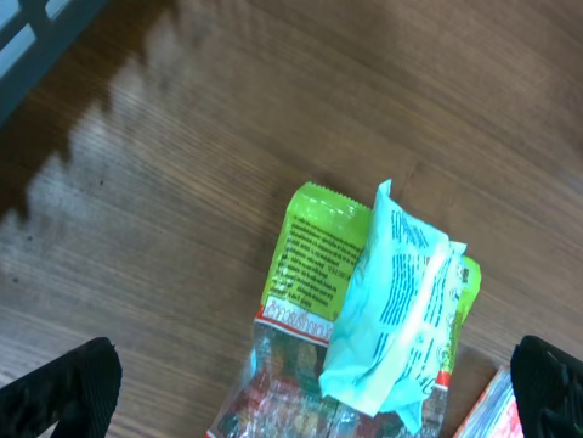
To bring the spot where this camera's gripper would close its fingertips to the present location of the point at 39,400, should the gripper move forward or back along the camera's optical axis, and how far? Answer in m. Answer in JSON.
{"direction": "back", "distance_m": 0.022}

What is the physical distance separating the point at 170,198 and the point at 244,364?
10.4 cm

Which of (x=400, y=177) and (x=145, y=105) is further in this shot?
(x=400, y=177)

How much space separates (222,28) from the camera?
0.865 feet

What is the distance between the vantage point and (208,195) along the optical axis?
24.0cm

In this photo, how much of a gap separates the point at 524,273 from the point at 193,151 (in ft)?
0.809

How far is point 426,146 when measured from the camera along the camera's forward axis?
11.04 inches

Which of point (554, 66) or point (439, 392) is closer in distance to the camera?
point (439, 392)

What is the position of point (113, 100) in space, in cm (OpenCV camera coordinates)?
(-10.5, -7.0, 23.9)

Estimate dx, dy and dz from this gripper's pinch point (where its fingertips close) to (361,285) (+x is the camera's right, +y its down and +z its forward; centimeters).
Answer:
(3.2, 0.1, 11.4)

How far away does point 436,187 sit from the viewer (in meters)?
0.276

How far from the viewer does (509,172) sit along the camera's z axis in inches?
11.51

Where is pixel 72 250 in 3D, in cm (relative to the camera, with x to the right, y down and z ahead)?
(-11.8, 1.7, 22.0)

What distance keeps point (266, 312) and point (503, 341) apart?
0.562 feet

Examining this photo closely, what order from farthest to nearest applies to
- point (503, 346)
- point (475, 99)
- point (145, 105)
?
1. point (475, 99)
2. point (503, 346)
3. point (145, 105)

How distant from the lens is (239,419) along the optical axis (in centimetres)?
20.1

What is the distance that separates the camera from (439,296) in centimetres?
20.8

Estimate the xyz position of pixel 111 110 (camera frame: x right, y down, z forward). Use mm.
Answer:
(-105, -64, 238)

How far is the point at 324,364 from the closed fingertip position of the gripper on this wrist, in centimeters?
10.7

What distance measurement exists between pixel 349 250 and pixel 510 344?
0.471ft

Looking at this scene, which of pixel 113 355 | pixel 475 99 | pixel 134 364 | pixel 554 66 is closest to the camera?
pixel 113 355

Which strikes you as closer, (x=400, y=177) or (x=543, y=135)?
(x=400, y=177)

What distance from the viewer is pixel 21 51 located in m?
0.185

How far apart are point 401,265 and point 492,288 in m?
0.108

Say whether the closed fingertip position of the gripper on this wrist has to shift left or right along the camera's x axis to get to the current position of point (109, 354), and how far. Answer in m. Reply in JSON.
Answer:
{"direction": "left", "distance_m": 0.048}

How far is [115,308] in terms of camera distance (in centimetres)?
21.9

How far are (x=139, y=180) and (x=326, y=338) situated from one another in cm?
13.9
